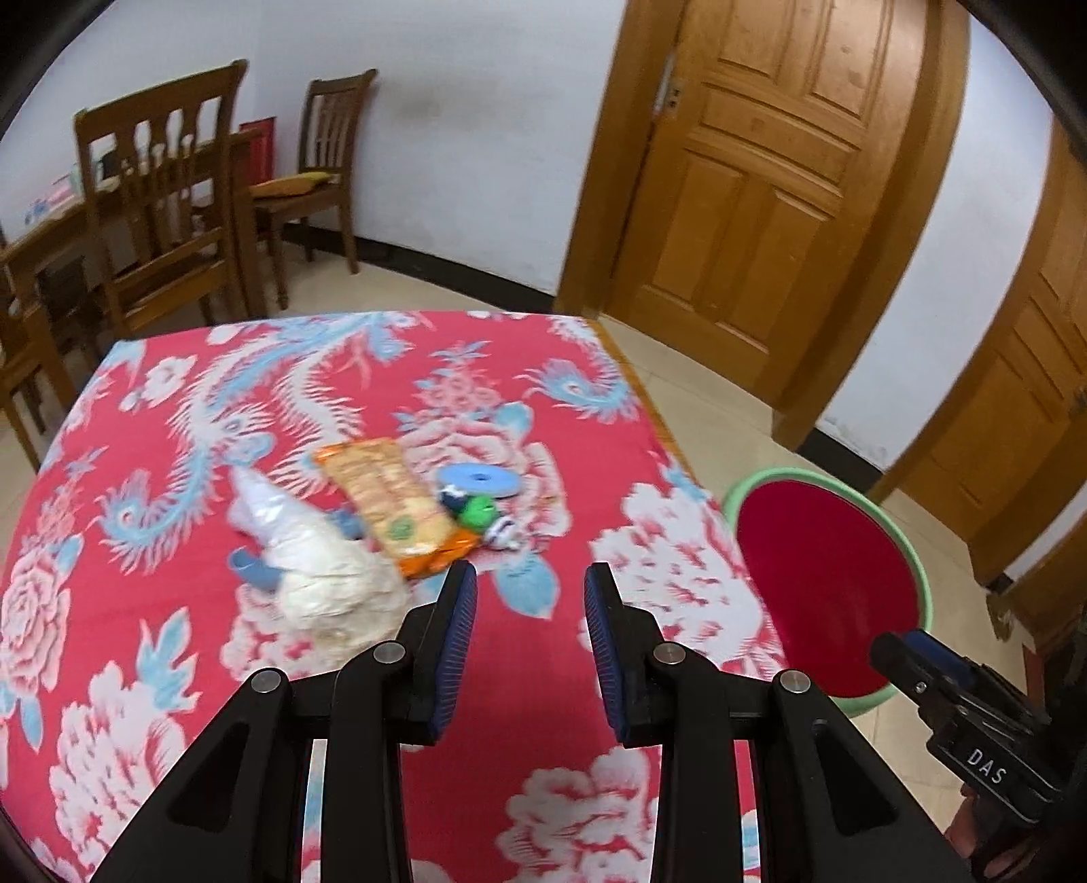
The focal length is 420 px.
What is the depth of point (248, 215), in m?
0.852
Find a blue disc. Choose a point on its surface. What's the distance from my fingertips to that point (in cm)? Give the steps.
Where the fingertips would meet: at (533, 574), depth ≈ 13.1 cm
Blue disc: at (488, 479), depth ≈ 24.9 cm
Ahead = object depth - fingertip depth = 24.9 - 13.1 = 11.8 cm
Right of the fingertips ≈ -2.7 cm
Down from the fingertips ≈ -2.6 cm
Straight-line distance = √(ahead² + right² + down²) = √(11.8² + (-2.7)² + (-2.6)²) = 12.4 cm
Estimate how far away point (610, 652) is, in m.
0.082
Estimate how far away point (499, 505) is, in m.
0.245
